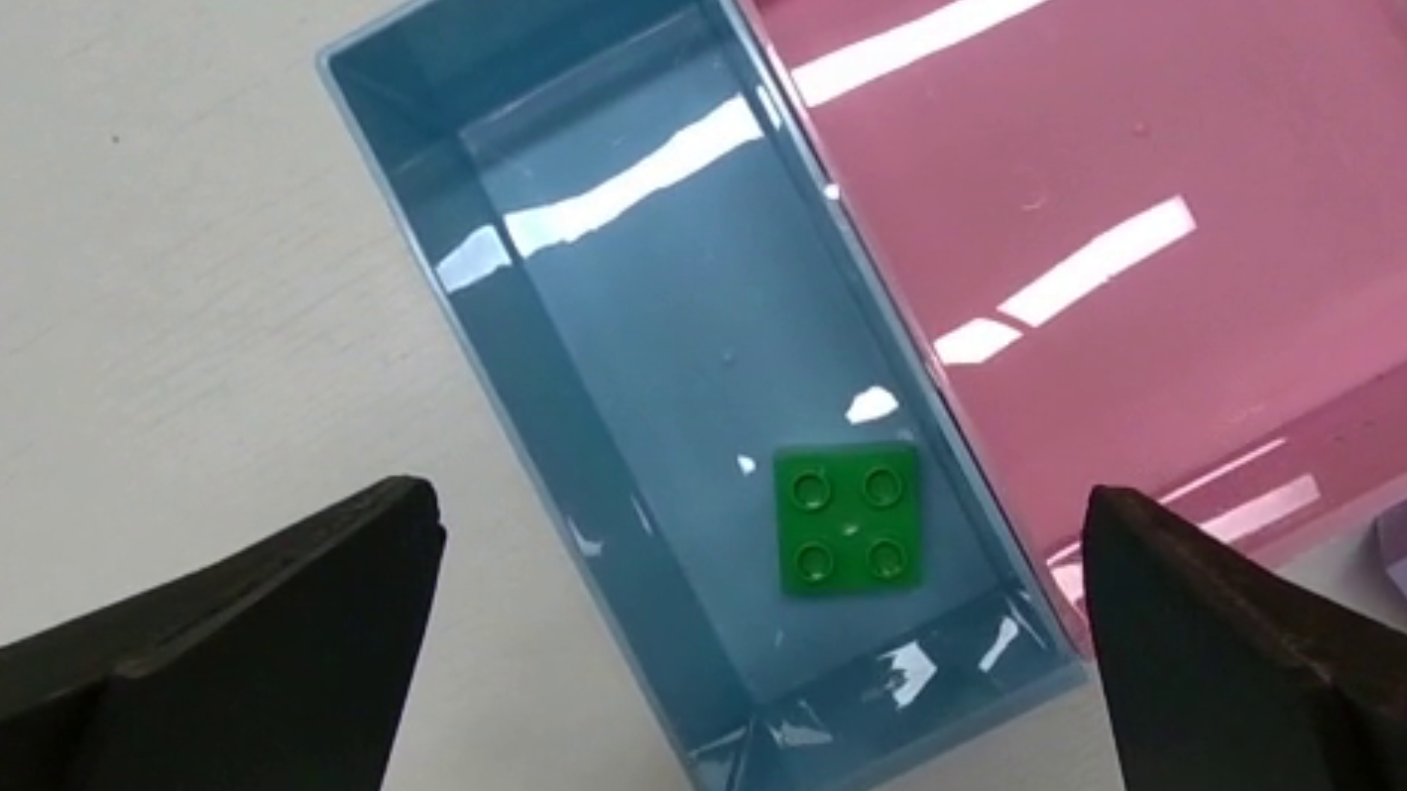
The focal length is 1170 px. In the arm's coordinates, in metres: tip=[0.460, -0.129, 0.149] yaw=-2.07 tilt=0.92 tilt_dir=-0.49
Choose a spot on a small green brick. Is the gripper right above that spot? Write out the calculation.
Small green brick: pixel (849, 501)
Going straight down, the gripper lands at: (789, 472)
Error right in the image ≈ 0.014 m
Error up in the image ≈ -0.007 m
Image right, in the arm's axes = (cos(yaw), sin(yaw)) = (cos(-2.07), sin(-2.07)) = (-0.479, -0.878)
Image up, in the arm's axes = (-sin(yaw), cos(yaw)) = (0.878, -0.479)
Move = error right * image right + error up * image up = 0.014 * (-0.479, -0.878) + (-0.007) * (0.878, -0.479) = (-0.013, -0.009) m
Target = tip + move = (0.460, -0.129) + (-0.013, -0.009) = (0.447, -0.138) m
Length of the move = sqrt((-0.013)^2 + (-0.009)^2) = 0.016 m
Lined up (within 0.02 m)? 0.016 < 0.02, so yes
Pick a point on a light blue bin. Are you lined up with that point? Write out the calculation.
Light blue bin: pixel (584, 144)
Going straight down, the gripper lands at: (789, 472)
Error right in the image ≈ -0.049 m
Error up in the image ≈ 0.078 m
Image right, in the arm's axes = (cos(yaw), sin(yaw)) = (cos(-2.07), sin(-2.07)) = (-0.479, -0.878)
Image up, in the arm's axes = (-sin(yaw), cos(yaw)) = (0.878, -0.479)
Move = error right * image right + error up * image up = -0.049 * (-0.479, -0.878) + 0.078 * (0.878, -0.479) = (0.092, 0.006) m
Target = tip + move = (0.460, -0.129) + (0.092, 0.006) = (0.552, -0.123) m
Length of the move = sqrt(0.092^2 + 0.006^2) = 0.092 m
Lined up (within 0.02 m)? 0.092 >= 0.02, so no
